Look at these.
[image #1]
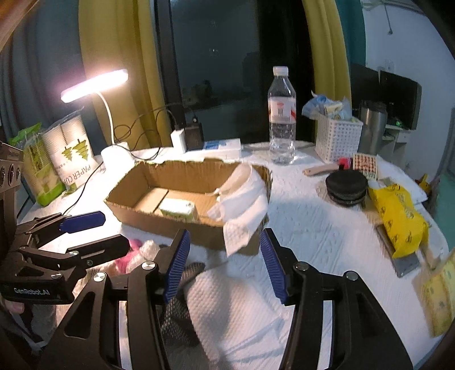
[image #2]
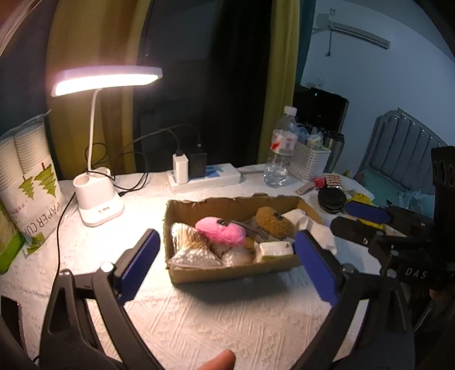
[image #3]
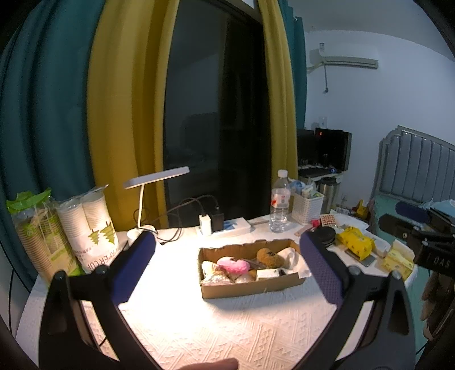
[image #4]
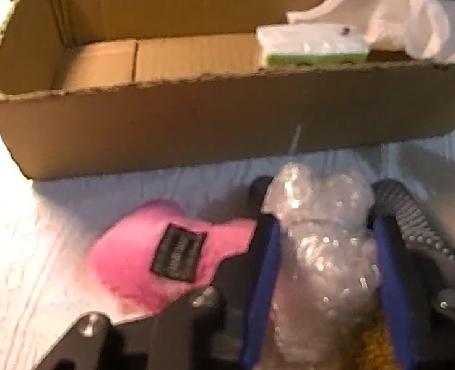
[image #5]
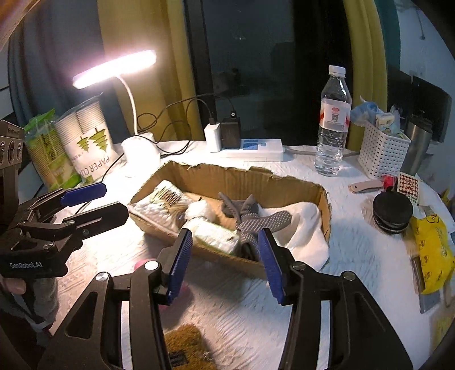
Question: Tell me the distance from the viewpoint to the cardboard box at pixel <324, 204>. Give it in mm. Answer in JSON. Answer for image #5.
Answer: {"value_mm": 194}

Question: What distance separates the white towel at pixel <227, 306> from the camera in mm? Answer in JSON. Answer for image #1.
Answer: {"value_mm": 168}

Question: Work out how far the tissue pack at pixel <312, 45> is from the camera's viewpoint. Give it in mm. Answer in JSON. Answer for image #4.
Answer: {"value_mm": 148}

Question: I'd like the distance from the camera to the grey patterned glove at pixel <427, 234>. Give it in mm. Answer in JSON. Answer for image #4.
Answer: {"value_mm": 131}

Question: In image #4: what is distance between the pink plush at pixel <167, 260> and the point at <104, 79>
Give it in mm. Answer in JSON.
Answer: {"value_mm": 143}

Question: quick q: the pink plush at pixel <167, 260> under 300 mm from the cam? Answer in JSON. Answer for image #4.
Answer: {"value": true}

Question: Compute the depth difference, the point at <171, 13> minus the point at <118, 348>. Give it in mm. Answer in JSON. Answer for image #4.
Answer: {"value_mm": 159}

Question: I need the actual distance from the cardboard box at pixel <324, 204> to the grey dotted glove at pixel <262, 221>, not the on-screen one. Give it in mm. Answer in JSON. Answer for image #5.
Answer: {"value_mm": 83}

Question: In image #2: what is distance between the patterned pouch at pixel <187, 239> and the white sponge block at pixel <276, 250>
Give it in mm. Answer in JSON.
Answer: {"value_mm": 123}

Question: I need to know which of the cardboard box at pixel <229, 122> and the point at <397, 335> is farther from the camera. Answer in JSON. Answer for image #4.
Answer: {"value": "cardboard box at pixel <229, 122>"}

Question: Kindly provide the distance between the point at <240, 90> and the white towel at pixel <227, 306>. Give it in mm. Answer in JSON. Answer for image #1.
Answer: {"value_mm": 904}

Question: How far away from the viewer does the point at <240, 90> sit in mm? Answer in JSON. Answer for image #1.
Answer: {"value_mm": 809}

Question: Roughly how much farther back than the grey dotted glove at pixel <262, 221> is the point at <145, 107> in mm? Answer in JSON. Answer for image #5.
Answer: {"value_mm": 285}

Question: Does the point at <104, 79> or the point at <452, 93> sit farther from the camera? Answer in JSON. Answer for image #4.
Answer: {"value": "point at <104, 79>"}

